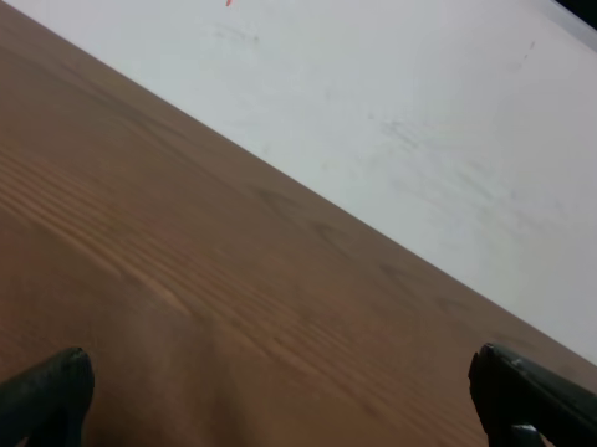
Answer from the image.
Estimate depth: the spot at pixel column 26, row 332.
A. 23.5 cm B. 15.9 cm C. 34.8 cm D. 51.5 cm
A
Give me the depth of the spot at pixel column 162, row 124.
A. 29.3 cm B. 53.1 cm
B
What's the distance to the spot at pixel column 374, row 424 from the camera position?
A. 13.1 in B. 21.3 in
A
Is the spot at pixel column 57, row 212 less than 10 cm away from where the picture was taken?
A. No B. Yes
A
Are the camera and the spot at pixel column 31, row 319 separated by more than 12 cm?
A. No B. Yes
B
